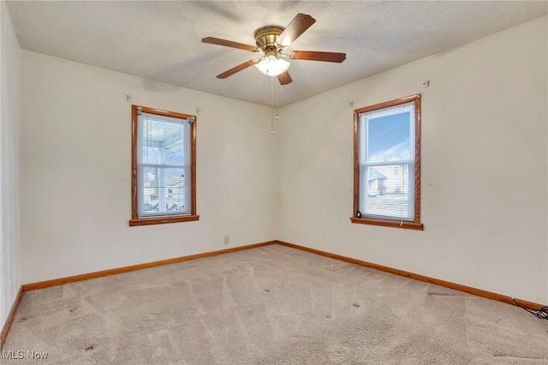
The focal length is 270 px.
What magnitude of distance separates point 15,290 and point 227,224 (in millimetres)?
2616

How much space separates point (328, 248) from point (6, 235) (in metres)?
3.75

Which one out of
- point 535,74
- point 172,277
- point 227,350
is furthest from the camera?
point 172,277

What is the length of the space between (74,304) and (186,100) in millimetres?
2928

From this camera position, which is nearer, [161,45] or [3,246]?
[3,246]

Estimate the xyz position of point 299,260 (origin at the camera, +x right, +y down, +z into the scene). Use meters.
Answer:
(0.39, 1.18, 4.06)

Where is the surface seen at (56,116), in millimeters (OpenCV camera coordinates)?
(-2513, -755, 3070)

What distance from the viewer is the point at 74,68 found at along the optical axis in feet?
10.5

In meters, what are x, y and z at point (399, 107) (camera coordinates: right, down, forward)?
(1.61, -0.96, 3.42)

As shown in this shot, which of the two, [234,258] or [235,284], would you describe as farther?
[234,258]

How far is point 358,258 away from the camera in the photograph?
3.83m

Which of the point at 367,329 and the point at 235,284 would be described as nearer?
the point at 367,329

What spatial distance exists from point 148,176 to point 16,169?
135 centimetres

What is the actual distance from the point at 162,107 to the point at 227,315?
2970 mm

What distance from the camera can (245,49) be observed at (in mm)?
2373

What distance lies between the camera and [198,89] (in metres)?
4.15

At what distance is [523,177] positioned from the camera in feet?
8.18

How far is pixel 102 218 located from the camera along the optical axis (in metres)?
3.37

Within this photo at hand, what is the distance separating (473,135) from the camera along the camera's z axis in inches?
110

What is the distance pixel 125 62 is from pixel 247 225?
302cm

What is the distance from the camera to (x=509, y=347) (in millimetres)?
1895

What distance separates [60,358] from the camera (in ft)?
5.81

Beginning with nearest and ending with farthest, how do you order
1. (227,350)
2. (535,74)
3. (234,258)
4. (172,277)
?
1. (227,350)
2. (535,74)
3. (172,277)
4. (234,258)
